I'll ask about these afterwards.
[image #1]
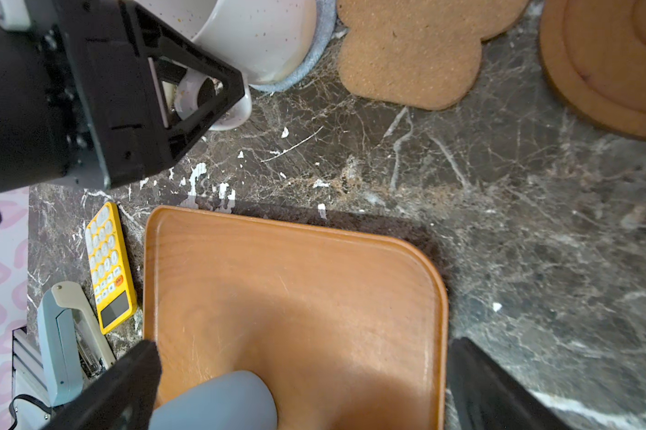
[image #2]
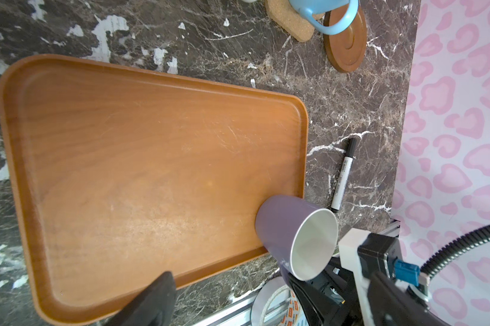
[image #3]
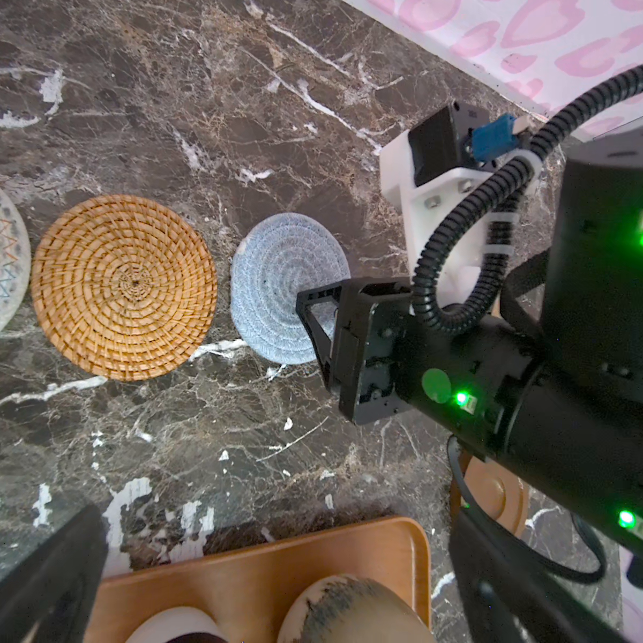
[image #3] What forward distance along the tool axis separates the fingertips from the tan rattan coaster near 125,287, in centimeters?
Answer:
14.6 centimeters.
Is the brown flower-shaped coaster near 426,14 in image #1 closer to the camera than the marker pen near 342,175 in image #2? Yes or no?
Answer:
Yes.
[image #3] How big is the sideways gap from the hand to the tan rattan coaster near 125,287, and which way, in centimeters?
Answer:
Left by 8.9 centimeters.
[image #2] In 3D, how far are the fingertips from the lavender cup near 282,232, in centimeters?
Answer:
15.0 centimeters.
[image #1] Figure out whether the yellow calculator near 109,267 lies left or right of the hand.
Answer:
Left.
